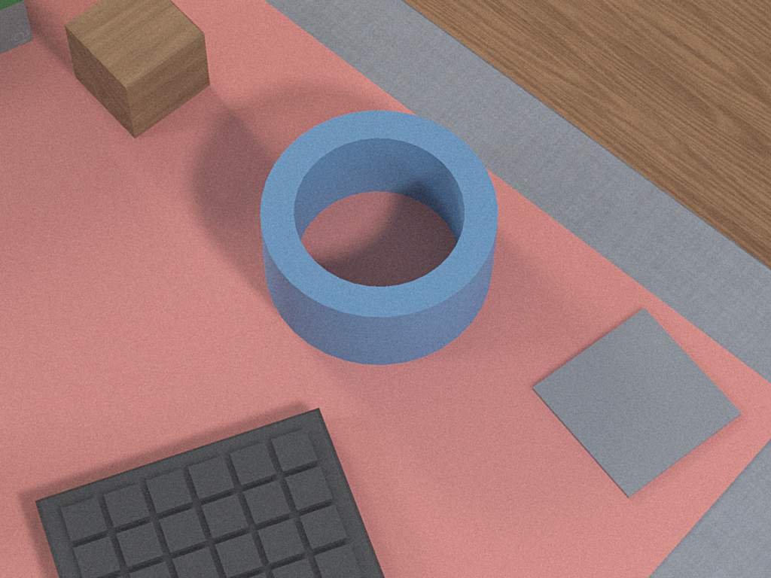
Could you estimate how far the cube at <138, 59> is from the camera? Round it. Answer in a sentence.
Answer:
The distance from the camera to the cube at <138, 59> is 100 centimetres.
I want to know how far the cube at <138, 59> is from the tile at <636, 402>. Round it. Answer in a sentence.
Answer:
The vector from the cube at <138, 59> to the tile at <636, 402> has a length of 28 centimetres.
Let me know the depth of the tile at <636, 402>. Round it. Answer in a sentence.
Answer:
The estimated depth of the tile at <636, 402> from the camera is 97 centimetres.
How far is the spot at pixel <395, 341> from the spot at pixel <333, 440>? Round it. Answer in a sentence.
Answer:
The real-world distance between the spot at pixel <395, 341> and the spot at pixel <333, 440> is approximately 5 centimetres.
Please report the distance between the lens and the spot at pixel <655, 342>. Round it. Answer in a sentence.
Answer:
The spot at pixel <655, 342> lies at roughly 98 centimetres from the camera.
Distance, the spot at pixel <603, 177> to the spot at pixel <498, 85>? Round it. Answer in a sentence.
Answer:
A straight line from the spot at pixel <603, 177> to the spot at pixel <498, 85> would be 7 centimetres long.
